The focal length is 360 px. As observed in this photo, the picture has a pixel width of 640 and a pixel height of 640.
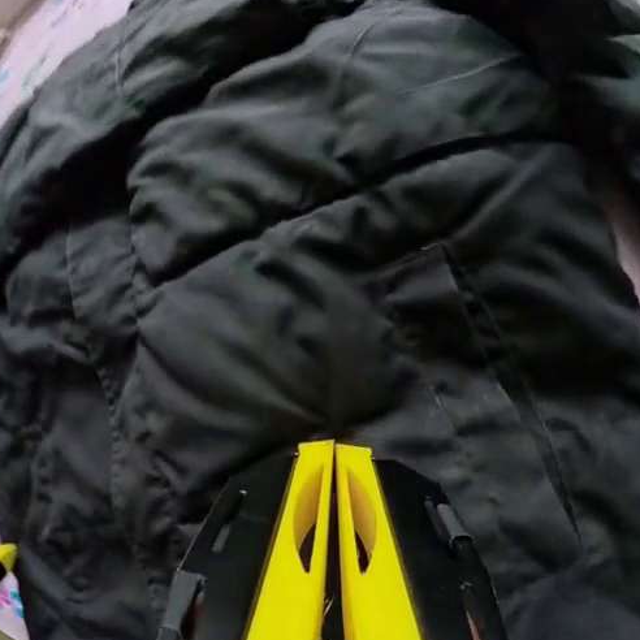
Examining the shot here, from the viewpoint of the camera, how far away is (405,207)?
12.74 inches

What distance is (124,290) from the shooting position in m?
0.43

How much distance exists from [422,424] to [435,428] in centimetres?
1.2

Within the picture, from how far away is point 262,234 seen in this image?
0.36 meters

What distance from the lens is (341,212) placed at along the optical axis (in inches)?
13.43

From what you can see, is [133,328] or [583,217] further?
[133,328]

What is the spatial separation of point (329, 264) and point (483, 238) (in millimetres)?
135

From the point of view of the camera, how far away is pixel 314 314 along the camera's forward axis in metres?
0.33

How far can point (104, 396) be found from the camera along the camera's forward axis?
0.43m

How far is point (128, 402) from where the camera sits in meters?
0.40

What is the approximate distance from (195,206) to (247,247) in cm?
8.6

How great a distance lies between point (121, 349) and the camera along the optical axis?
0.42 metres

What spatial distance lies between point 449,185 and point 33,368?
1.976ft

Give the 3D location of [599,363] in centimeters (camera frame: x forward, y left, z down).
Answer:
(26.2, -23.8, 1.9)

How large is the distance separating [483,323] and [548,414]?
0.320 ft

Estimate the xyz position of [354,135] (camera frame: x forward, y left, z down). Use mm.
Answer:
(339, -30, -177)

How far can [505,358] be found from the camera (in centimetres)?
29.3

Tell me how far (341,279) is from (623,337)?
0.25m

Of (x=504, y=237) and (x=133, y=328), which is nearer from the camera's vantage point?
(x=504, y=237)

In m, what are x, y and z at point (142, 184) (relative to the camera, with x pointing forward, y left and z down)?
(0.424, 0.212, -0.178)

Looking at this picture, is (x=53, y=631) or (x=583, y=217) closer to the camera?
(x=583, y=217)
